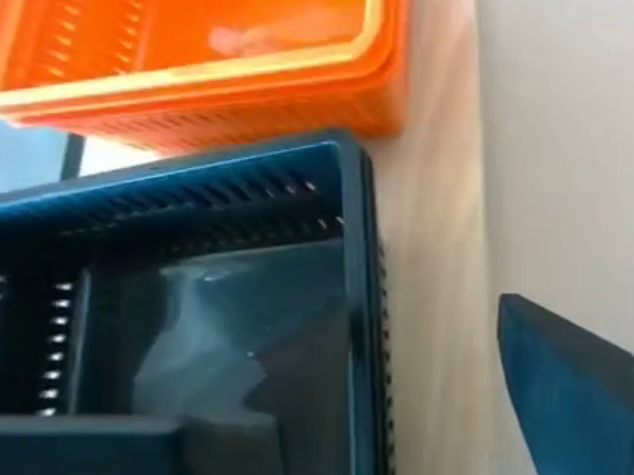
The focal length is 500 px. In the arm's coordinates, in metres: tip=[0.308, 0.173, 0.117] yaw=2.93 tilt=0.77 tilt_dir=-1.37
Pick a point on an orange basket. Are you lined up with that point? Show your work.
Orange basket: at (170, 49)
Where the gripper would land if lowered straight down: (484, 346)
Error right in the picture ≈ -0.140 m
Error up in the picture ≈ 0.148 m
Picture right, in the arm's axes = (cos(yaw), sin(yaw)) = (cos(2.93), sin(2.93)) = (-0.978, 0.210)
Picture up, in the arm's axes = (-sin(yaw), cos(yaw)) = (-0.210, -0.978)
Move = error right · picture right + error up · picture up = -0.140 · (-0.978, 0.210) + 0.148 · (-0.210, -0.978) = (0.106, -0.174) m
Target = tip + move = (0.308, 0.173) + (0.106, -0.174) = (0.414, -0.001) m
Length of the move = √(0.106² + (-0.174)²) = 0.204 m
Lined up (within 0.02 m)? 0.204 ≥ 0.02, so no
